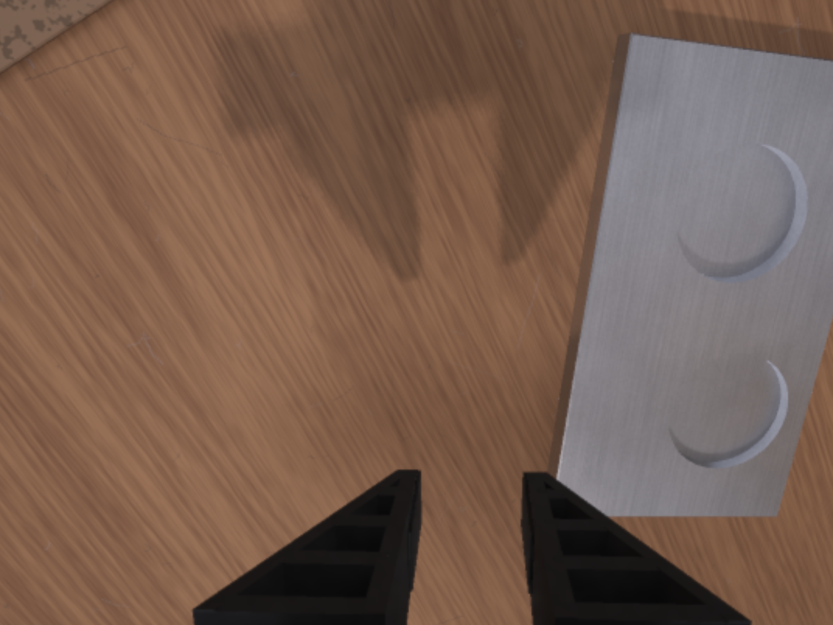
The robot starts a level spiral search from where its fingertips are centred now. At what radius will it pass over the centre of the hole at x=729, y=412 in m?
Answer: 0.089
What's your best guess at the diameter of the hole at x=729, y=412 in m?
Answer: 0.039
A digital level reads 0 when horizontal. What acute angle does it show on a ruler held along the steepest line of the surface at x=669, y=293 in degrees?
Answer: 0
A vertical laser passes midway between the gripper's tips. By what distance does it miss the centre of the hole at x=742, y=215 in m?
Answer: 0.100
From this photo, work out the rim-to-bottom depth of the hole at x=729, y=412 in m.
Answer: 0.004
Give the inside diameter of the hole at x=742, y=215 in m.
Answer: 0.039
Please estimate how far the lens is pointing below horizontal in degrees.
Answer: 71
